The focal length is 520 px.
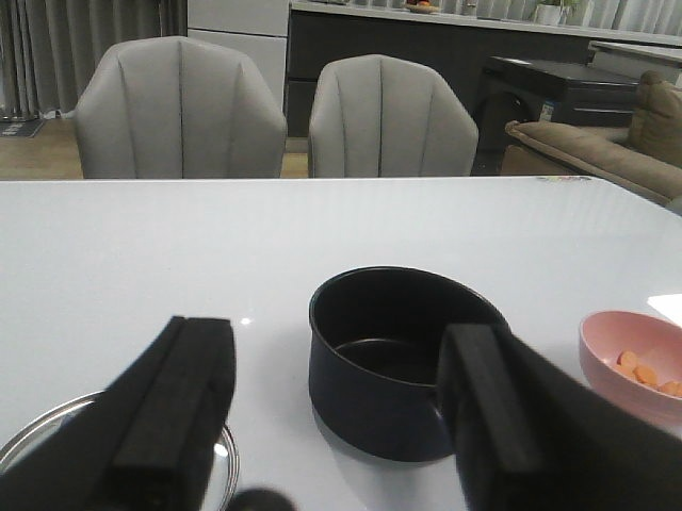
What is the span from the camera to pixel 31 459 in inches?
2.76

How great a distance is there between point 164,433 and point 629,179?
1693mm

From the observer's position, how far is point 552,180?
1.104 metres

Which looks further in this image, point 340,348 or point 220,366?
point 340,348

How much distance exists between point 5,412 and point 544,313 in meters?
0.552

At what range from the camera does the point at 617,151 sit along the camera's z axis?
5.254 feet

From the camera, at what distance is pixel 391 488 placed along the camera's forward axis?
1.262 feet

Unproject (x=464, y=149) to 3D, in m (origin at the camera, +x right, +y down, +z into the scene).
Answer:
(0.327, -0.221, 1.400)

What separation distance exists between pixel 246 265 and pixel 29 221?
0.304m

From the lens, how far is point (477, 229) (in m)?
0.838

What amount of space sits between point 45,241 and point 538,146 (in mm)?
1577

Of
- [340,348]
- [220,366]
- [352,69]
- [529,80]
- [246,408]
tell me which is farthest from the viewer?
[529,80]

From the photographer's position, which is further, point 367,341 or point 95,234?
point 95,234

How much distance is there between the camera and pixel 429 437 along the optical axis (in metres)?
0.389

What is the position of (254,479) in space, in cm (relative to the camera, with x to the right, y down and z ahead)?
(-6.4, 18.1, 38.4)

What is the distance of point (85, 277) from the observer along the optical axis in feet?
1.965

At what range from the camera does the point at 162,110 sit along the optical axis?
1273 millimetres

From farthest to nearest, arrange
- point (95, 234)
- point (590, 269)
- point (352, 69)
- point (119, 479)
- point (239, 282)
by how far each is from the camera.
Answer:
1. point (352, 69)
2. point (590, 269)
3. point (95, 234)
4. point (239, 282)
5. point (119, 479)

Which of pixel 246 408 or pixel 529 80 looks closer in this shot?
pixel 246 408

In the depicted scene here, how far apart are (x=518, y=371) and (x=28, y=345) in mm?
515

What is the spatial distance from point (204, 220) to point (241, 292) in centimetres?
19.9

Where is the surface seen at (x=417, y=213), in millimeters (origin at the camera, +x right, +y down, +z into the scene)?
(126, -31, 871)

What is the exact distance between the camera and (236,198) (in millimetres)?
846
